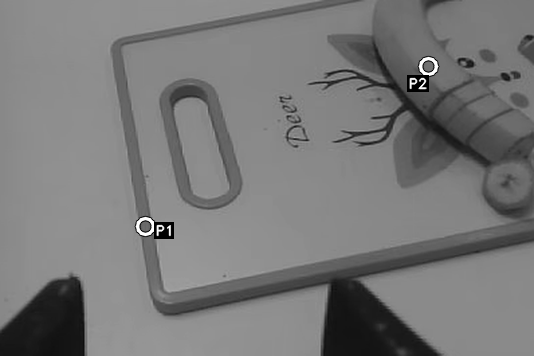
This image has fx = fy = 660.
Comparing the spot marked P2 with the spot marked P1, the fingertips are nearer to the spot marked P1.
